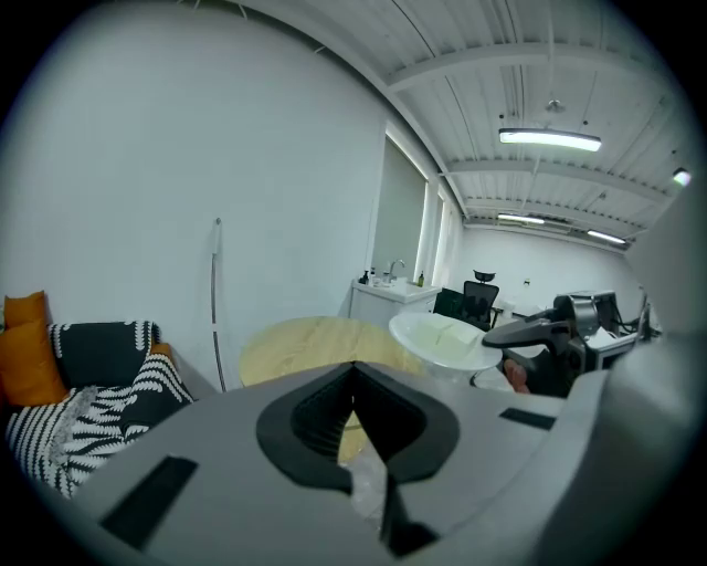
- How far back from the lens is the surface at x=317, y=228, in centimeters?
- Approx. 109.0 cm.
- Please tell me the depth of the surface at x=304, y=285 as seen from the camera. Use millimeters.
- Approx. 1106 mm.
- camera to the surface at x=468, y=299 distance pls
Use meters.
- Approx. 2.111 m.
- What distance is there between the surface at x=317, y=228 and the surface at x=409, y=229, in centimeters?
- Approx. 163.0 cm.
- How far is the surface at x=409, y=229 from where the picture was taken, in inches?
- Approx. 89.6 in.
